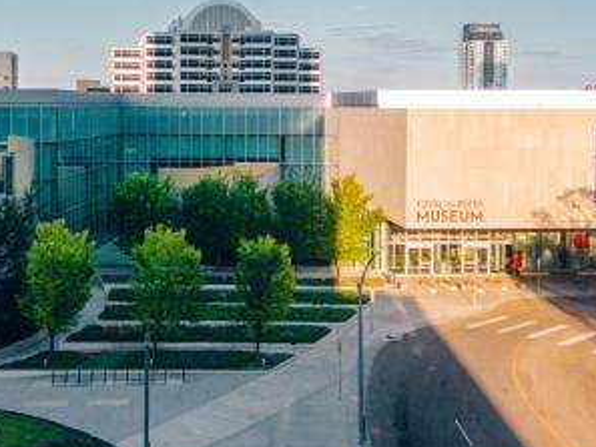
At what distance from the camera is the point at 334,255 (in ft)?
226

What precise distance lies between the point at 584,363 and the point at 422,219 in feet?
80.4

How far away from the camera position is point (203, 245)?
68.6m

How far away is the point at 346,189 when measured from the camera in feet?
226

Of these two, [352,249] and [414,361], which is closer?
[414,361]

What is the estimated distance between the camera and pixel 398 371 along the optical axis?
1828 inches

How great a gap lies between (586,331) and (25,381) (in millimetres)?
33554

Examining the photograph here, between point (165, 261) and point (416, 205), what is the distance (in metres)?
30.7

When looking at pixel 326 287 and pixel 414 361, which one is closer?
pixel 414 361

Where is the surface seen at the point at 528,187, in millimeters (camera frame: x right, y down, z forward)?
(18165, -2982, 72043)

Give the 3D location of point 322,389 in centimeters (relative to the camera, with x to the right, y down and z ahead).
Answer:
(105, 776, 4250)

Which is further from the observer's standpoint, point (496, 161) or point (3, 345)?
point (496, 161)

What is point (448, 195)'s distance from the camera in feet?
235

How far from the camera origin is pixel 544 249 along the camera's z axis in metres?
75.4

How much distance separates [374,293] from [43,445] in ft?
118

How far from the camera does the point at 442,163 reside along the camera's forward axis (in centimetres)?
7116

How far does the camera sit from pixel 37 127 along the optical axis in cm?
7423

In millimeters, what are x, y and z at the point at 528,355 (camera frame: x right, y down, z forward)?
(12430, 7102, 50208)

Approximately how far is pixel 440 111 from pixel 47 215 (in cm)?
3326

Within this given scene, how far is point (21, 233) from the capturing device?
4878 centimetres

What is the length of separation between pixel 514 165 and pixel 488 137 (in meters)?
3.08
